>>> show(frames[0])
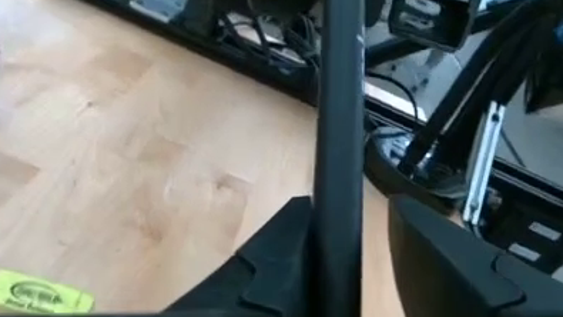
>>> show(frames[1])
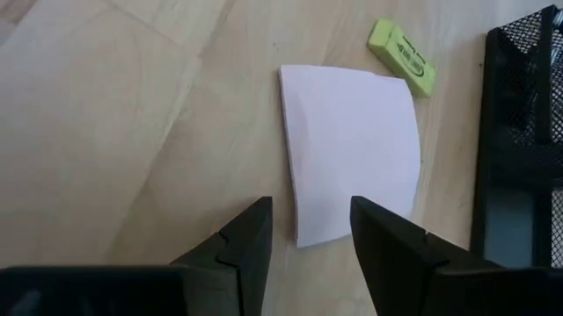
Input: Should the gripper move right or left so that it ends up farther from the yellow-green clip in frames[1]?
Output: Left
